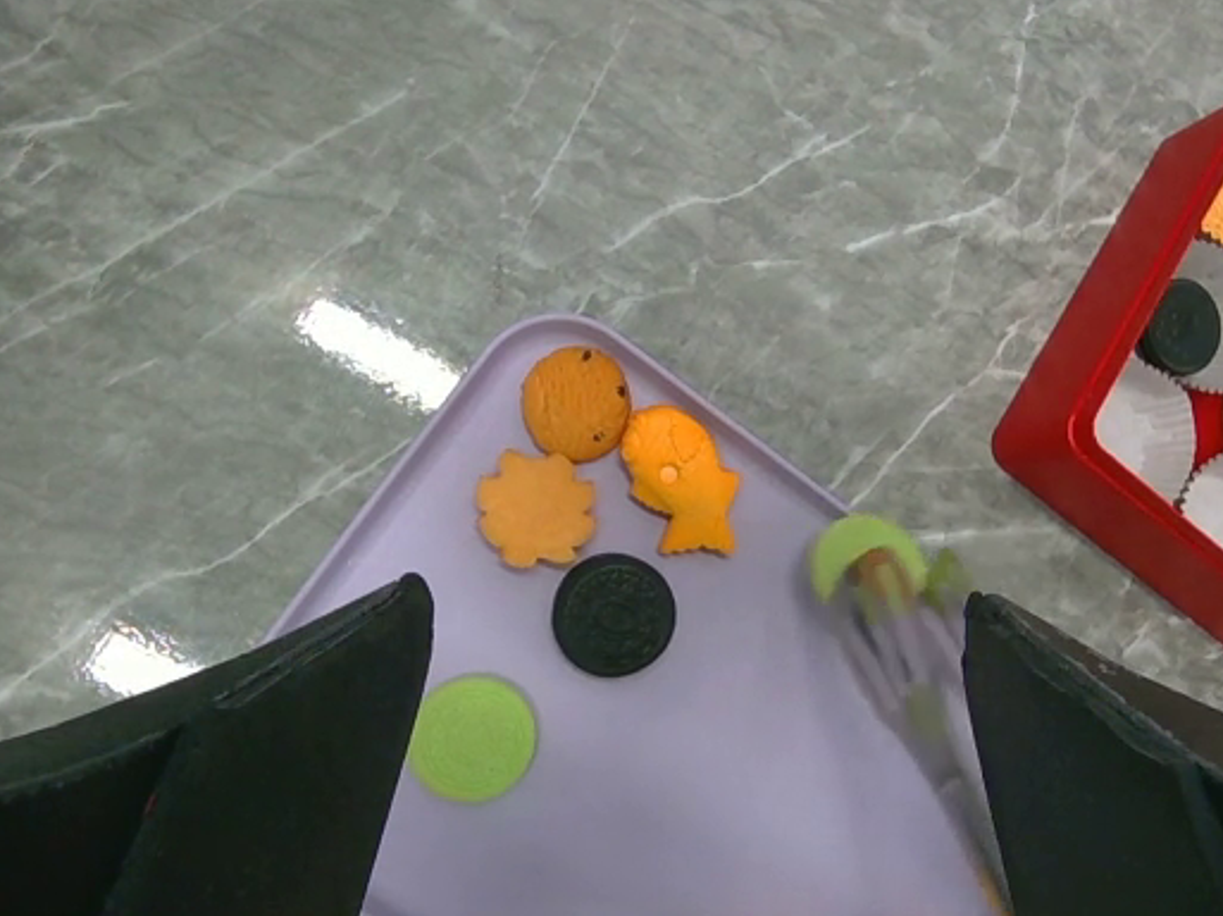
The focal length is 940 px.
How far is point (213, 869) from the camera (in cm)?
8.8
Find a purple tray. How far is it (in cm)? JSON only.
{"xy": [759, 826], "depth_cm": 36.9}
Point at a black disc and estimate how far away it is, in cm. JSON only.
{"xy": [613, 611], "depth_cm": 34.4}
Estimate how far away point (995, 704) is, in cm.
13.1
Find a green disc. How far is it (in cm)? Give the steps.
Pixel: (473, 740)
Edges: (455, 799), (495, 677)
Span in the image = sqrt((495 - 455)**2 + (799 - 677)**2) = 128 px
Real span ~ 4.5 cm
Distance from the camera = focal length * real span / span in the image = 940 * 4.5 / 128 = 33.0 cm
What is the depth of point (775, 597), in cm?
37.6
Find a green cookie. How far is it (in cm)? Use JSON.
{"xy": [866, 530], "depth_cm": 38.4}
